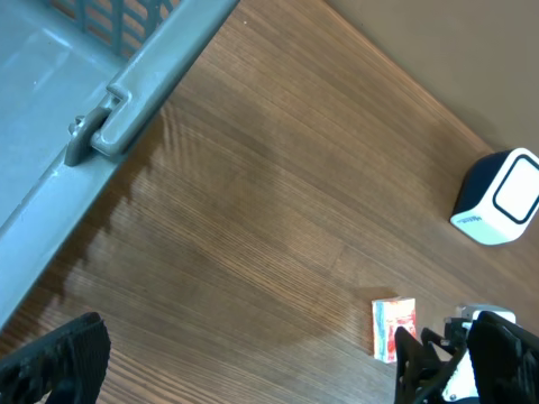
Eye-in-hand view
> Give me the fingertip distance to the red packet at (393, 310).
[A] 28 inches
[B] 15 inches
B
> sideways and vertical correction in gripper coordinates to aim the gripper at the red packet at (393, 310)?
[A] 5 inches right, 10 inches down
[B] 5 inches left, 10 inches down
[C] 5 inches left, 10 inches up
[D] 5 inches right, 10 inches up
A
